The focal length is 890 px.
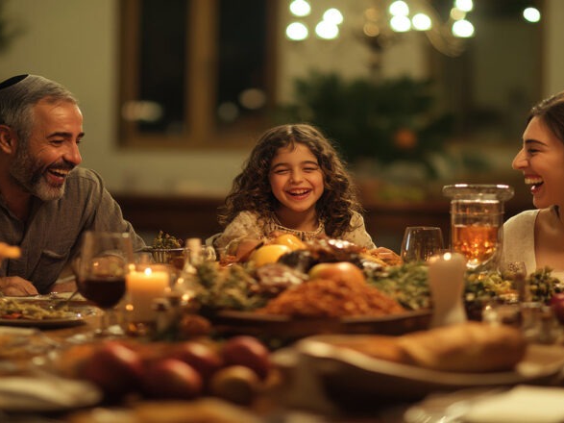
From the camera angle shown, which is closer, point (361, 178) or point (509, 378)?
point (509, 378)

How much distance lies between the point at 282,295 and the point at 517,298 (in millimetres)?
736

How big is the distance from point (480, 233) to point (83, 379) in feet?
4.04

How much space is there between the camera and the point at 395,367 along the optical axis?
129cm

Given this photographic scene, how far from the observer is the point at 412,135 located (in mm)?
6392

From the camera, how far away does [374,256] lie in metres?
2.49

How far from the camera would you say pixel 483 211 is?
7.37 feet

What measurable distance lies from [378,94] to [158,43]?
2.53 meters

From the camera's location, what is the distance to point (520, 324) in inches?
71.8

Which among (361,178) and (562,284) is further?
(361,178)

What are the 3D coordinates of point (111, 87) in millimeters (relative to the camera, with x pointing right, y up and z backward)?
(-1504, 1092, -7880)

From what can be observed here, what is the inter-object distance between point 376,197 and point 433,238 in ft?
13.9

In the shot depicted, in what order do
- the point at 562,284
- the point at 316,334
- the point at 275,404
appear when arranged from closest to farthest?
the point at 275,404 → the point at 316,334 → the point at 562,284

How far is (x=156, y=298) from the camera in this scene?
192 centimetres

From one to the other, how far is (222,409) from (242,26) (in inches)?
277

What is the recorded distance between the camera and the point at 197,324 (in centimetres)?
173

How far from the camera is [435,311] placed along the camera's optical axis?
5.78ft

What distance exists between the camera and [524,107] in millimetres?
7646

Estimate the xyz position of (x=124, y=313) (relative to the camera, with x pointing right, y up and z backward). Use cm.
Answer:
(-35, -23, -199)

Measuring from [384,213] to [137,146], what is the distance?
2592 millimetres

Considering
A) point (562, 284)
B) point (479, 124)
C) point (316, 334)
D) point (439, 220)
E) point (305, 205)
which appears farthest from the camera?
point (479, 124)

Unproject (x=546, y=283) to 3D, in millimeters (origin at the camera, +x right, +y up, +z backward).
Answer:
(655, -177, -2231)
